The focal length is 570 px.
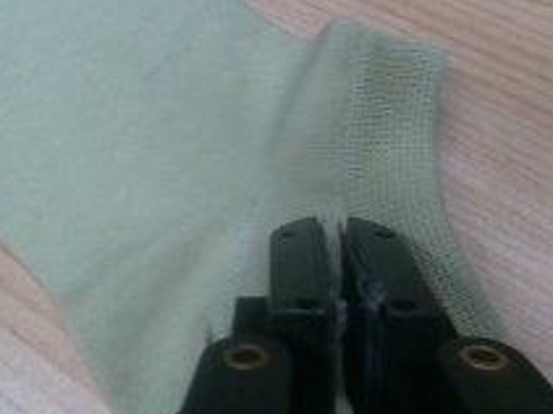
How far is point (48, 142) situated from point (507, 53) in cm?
10.3

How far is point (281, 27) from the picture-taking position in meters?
0.137

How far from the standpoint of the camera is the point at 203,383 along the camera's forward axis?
0.211 feet

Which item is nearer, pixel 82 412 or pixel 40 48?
pixel 82 412

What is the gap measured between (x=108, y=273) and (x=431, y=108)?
0.223 ft

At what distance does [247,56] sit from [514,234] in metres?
0.071

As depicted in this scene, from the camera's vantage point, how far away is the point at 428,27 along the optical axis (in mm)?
133

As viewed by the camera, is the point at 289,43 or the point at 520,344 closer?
the point at 520,344

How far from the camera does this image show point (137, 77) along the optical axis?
0.401ft

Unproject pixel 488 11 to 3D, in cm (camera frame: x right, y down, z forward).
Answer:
(4.8, -4.4, 13.3)

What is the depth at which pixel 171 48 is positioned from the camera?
0.444 ft

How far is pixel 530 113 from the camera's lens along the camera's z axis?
0.404 feet

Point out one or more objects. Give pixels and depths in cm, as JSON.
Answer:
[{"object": "sock", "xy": [74, 127], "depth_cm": 12.1}]

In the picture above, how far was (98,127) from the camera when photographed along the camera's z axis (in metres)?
0.118

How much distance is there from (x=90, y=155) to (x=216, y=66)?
0.036 m

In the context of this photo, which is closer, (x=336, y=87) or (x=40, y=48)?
(x=336, y=87)

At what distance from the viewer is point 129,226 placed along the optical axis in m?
0.104

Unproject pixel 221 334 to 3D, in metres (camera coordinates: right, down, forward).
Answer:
(-0.009, 0.021, 0.093)
